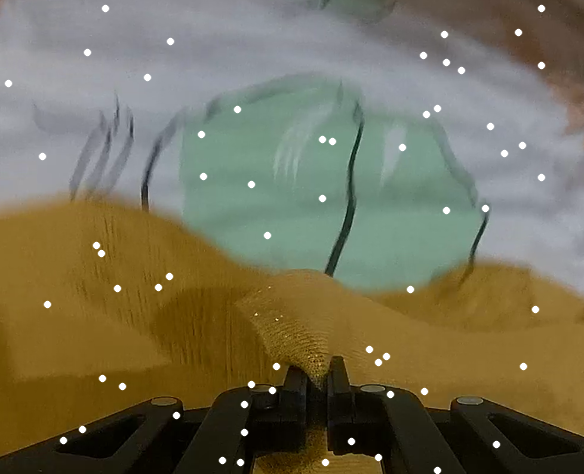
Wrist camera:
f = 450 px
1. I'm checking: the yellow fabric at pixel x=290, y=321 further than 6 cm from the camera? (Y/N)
Y
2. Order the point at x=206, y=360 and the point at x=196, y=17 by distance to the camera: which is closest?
the point at x=206, y=360
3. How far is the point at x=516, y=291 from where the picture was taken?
26.3 cm
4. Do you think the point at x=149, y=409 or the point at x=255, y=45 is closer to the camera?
the point at x=149, y=409
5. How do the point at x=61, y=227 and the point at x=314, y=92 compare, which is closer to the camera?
the point at x=61, y=227
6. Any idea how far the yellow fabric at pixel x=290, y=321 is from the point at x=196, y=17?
38.6 cm
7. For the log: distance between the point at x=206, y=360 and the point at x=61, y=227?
10.1 cm
